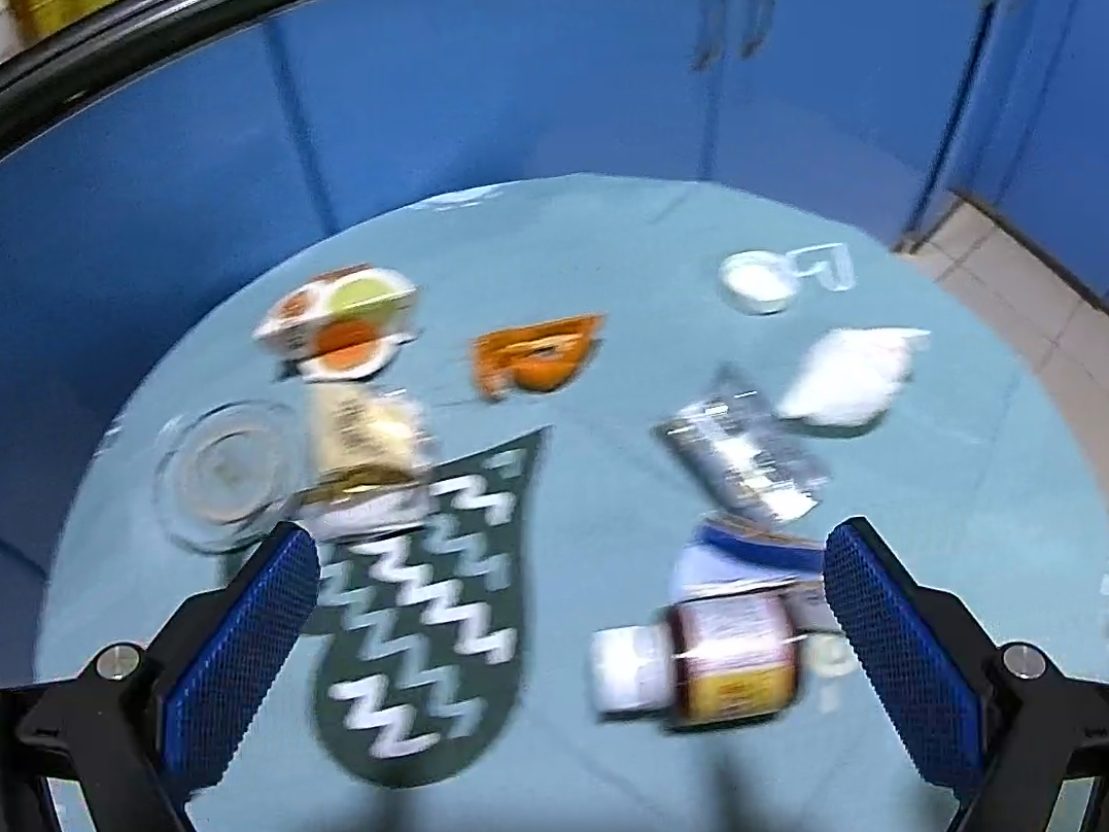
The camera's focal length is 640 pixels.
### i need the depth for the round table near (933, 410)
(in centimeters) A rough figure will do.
Around 29 cm.

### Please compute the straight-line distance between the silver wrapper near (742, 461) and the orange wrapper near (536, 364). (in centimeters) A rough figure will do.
Estimated: 11 cm.

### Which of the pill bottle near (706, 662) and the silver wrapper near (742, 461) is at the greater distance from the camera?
The silver wrapper is deeper.

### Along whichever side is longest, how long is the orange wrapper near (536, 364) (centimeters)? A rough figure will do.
close to 6 cm

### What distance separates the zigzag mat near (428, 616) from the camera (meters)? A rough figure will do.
The depth is 0.23 m.

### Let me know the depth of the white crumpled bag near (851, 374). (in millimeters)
Around 277 mm.

